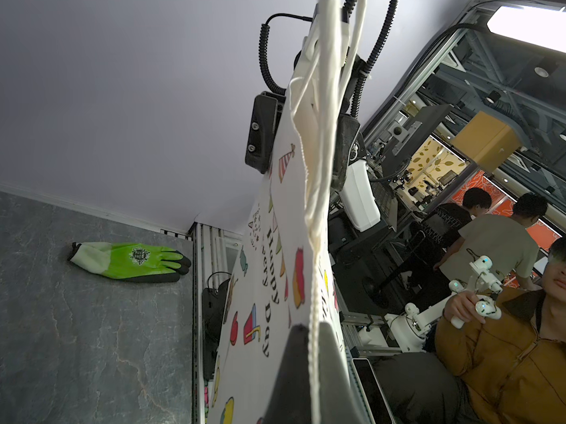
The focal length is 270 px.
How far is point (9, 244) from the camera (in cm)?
48.7
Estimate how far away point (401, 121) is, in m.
0.79
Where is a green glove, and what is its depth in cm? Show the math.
Location: (128, 262)
Edges: (128, 280), (131, 243)
Apparent size = √((131 − 128)² + (280 − 243)²) = 37 px
True size ≈ 8.0 cm
Distance = focal length × true size ÷ apparent size = 270 × 8.0 ÷ 37 = 58.4 cm
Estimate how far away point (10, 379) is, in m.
0.37
